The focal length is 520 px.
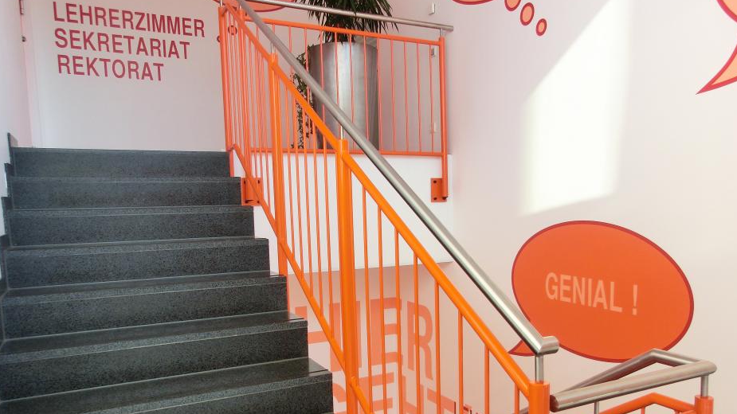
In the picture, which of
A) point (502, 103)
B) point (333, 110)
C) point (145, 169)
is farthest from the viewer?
point (502, 103)

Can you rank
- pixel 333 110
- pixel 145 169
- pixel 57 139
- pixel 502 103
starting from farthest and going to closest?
pixel 57 139 → pixel 502 103 → pixel 145 169 → pixel 333 110

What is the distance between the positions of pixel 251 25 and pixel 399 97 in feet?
4.90

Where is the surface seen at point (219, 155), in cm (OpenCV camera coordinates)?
(-87, -30, 302)

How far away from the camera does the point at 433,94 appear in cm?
427

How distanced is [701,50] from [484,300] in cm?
206

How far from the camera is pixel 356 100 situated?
13.1 feet

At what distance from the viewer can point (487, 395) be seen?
1.35m

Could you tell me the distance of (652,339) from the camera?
8.50ft

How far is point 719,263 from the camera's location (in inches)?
90.3

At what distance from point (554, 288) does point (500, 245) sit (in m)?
0.53

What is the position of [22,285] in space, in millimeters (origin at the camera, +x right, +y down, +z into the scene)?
(-1419, 322, 2144)

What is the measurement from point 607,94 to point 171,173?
2.42 m

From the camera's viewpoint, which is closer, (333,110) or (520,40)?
(333,110)

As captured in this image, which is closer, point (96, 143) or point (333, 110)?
point (333, 110)

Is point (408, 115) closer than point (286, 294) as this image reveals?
No

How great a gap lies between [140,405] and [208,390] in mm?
220

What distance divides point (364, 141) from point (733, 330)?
1.86 m

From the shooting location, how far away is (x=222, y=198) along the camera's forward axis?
9.22 ft

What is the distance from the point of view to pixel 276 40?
2.27 m

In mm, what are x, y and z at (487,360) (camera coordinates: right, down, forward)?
(303, 392, 1315)

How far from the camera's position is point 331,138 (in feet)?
6.18

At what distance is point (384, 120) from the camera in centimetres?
498
